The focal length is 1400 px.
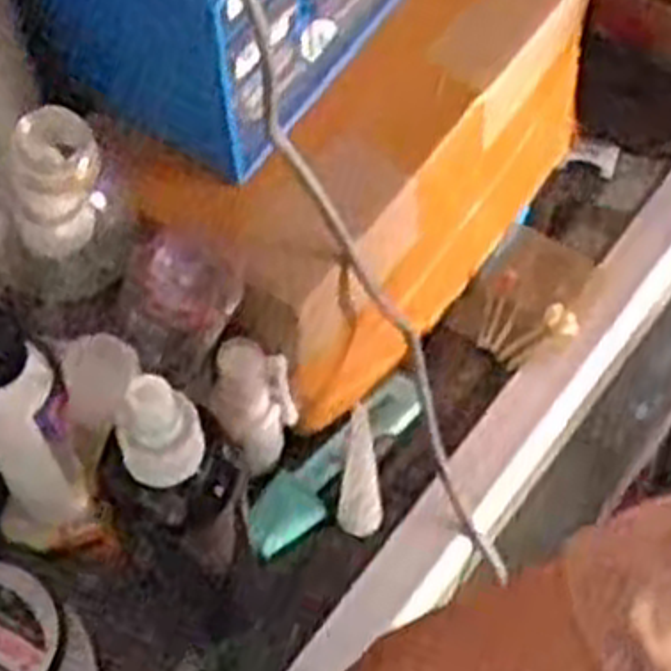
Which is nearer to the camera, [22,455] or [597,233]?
[22,455]

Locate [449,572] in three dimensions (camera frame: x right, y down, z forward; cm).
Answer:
(4.8, 10.1, 60.2)

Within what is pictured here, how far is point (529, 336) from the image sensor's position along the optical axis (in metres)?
0.63

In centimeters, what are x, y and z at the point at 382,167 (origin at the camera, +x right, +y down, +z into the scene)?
(2.5, -8.9, 74.5)

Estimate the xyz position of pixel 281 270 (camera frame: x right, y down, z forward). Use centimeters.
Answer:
(-2.0, -2.4, 51.0)

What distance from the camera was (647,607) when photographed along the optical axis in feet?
1.47

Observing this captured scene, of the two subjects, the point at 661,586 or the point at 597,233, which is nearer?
the point at 661,586

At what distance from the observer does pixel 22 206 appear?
0.49 m

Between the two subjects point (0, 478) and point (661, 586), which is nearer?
point (661, 586)

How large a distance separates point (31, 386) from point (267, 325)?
0.307ft

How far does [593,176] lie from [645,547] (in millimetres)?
283

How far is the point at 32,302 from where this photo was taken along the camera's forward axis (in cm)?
52.2

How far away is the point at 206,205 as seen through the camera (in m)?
0.52

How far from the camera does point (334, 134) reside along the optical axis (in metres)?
0.73

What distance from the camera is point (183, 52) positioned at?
48.0 centimetres

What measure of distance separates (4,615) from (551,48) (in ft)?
1.03

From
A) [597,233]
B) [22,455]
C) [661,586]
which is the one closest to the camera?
[661,586]

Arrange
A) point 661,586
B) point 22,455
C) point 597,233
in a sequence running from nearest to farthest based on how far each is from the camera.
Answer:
point 661,586 < point 22,455 < point 597,233

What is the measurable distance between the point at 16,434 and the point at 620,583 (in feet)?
0.78

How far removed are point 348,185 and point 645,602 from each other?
360 mm

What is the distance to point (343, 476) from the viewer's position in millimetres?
591

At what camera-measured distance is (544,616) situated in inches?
19.20
